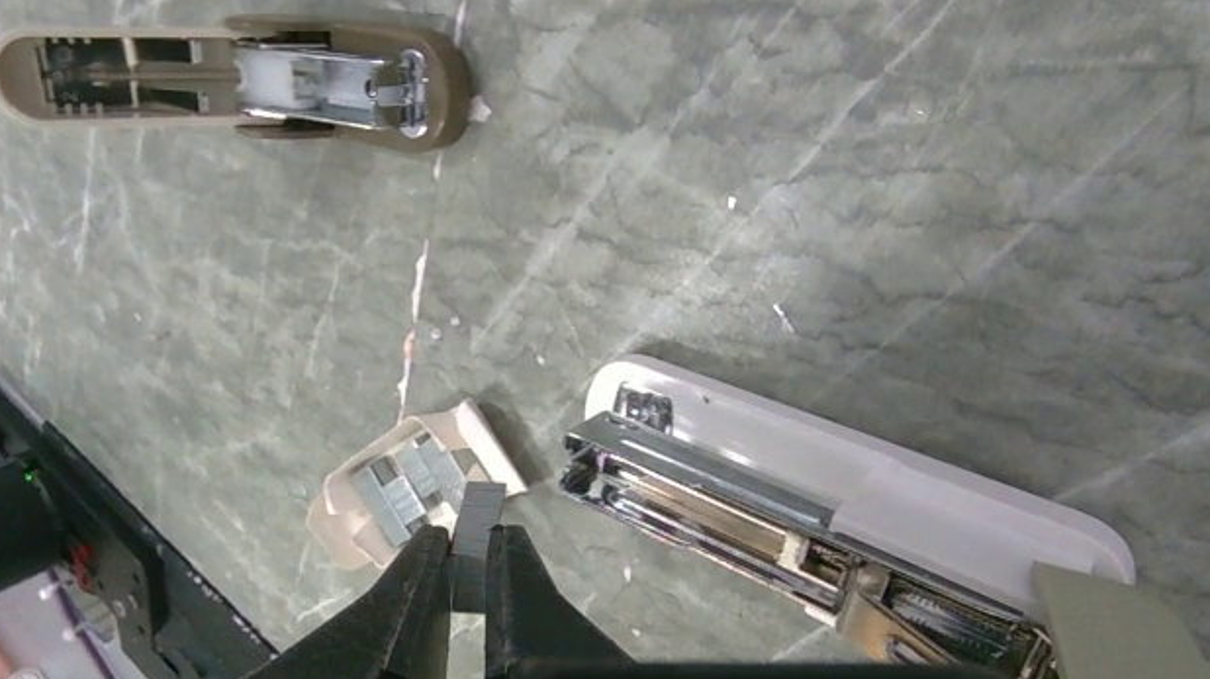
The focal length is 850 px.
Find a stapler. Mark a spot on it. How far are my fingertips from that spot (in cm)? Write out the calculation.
Where the fingertips would meet: at (473, 539), depth ≈ 14.9 cm
Stapler: at (286, 75), depth ≈ 20.7 cm
Ahead = object depth - fingertip depth = 20.7 - 14.9 = 5.8 cm
Right of the fingertips ≈ -4.8 cm
Down from the fingertips ≈ -10.6 cm
Distance = sqrt(ahead^2 + right^2 + down^2) = sqrt(5.8^2 + (-4.8)^2 + (-10.6)^2) = 13.0 cm
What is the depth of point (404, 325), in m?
0.24
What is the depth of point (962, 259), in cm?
14.1
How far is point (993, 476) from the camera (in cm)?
15.0
